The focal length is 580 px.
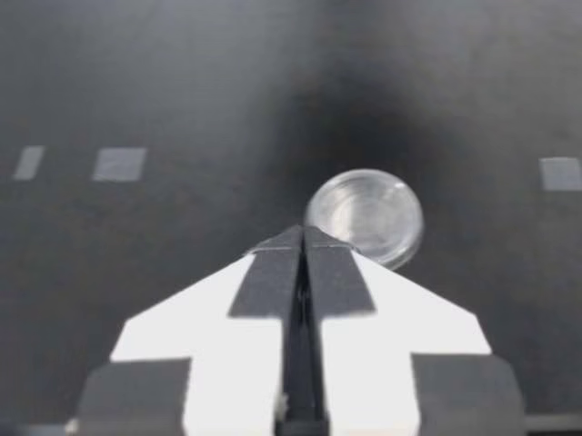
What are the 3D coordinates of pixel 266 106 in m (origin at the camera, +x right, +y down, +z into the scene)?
(-0.022, -0.055, 0.296)

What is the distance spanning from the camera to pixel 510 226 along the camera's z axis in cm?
25.9

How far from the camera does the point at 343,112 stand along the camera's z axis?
0.292 meters

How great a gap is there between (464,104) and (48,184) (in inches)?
8.18

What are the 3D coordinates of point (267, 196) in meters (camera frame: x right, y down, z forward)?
(-0.019, -0.009, 0.271)

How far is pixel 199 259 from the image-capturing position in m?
0.258

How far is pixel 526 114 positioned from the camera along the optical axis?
28.7 centimetres

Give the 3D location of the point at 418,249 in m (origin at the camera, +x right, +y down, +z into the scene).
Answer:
(0.048, 0.015, 0.256)

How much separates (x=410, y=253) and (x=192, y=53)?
16.3 centimetres

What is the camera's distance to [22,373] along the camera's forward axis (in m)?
0.237

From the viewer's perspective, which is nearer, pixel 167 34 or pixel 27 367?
pixel 27 367

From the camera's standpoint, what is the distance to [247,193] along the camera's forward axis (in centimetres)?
27.3

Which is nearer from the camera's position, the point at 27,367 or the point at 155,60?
the point at 27,367

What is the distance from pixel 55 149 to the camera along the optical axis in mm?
289

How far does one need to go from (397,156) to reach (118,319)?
0.481 feet

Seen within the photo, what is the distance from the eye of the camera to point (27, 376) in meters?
0.237

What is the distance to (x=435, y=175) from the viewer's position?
273mm

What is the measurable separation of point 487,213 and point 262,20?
16.5 centimetres

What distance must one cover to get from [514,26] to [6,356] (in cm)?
29.6

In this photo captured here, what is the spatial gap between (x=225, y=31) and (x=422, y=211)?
5.97 inches
